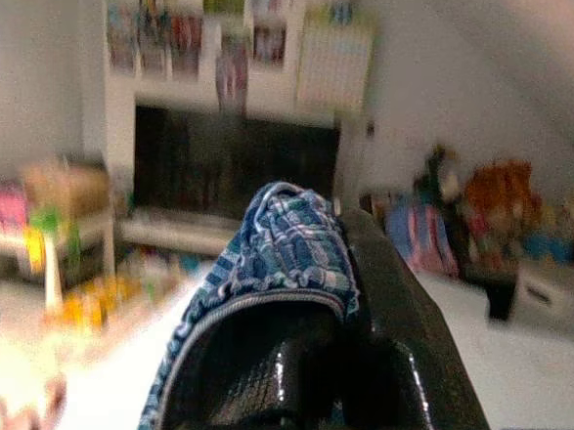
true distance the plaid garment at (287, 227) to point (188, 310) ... 25 mm
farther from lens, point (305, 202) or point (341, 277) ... point (305, 202)
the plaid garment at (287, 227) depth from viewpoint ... 79 mm
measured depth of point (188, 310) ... 67 mm
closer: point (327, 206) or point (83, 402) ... point (327, 206)
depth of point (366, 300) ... 62 mm
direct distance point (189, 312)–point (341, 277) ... 26 mm
